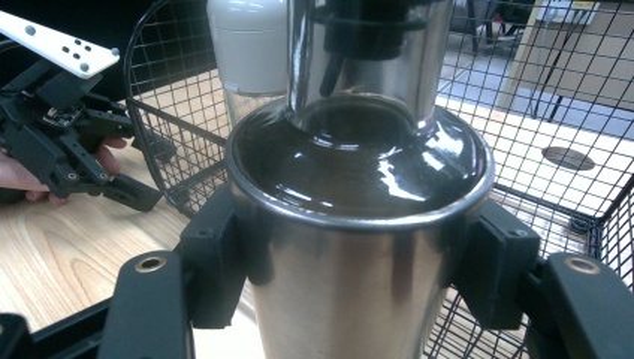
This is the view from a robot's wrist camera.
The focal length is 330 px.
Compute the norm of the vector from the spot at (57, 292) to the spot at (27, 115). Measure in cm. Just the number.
12.7
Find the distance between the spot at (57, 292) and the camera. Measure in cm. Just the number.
22.0
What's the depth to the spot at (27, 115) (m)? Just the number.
0.232
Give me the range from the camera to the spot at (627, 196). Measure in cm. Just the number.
24.5
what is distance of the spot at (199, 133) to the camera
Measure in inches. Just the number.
7.7
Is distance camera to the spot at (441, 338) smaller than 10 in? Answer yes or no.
Yes.
